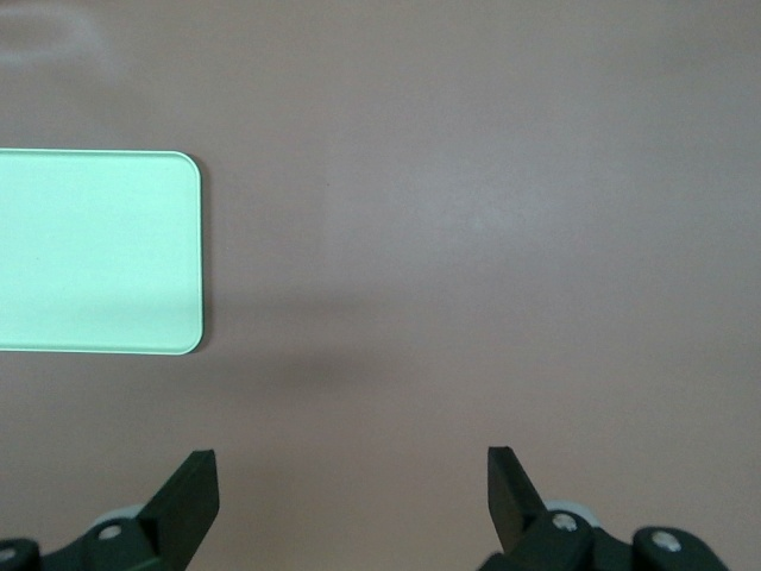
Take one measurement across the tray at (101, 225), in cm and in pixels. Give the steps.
Actual size ≈ 26.4 cm
Opposite edges: (101, 151), (101, 351)
Size in the image = 351 - 151 = 200 px
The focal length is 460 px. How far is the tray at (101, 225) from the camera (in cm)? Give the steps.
Distance = focal length * actual size / size in the image = 460 * 26.4 / 200 = 60.7 cm
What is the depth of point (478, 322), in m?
0.602
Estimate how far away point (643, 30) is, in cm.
56.2
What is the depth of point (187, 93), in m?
0.583
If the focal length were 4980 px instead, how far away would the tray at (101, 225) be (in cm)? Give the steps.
Distance = focal length * actual size / size in the image = 4980 * 26.4 / 200 = 657.4 cm
